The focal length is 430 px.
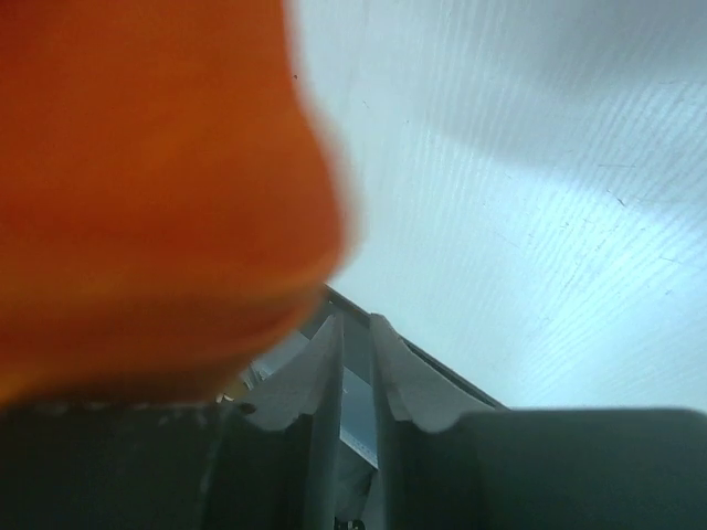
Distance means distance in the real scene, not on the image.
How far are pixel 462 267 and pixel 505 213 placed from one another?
0.186ft

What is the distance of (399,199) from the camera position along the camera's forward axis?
25.1 cm

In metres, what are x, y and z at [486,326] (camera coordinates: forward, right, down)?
(0.283, 0.087, 0.036)

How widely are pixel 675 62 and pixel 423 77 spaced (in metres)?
0.09

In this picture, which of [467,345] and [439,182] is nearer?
[439,182]

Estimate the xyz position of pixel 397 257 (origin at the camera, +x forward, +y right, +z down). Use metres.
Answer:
(0.295, 0.029, -0.009)

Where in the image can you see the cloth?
[144,166]

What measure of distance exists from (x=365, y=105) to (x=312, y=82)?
35 mm

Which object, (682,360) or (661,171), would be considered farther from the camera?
(682,360)

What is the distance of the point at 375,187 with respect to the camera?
0.26 meters

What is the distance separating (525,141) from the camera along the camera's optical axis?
0.18 meters

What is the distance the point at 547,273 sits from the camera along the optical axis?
0.711 ft

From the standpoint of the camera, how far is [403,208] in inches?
9.97

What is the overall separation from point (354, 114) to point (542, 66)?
10.1 cm

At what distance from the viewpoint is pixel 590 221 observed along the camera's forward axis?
181mm

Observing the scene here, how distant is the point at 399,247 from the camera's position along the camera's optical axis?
285mm

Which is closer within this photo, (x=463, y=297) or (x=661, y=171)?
(x=661, y=171)

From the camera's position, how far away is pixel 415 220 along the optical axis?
0.835ft
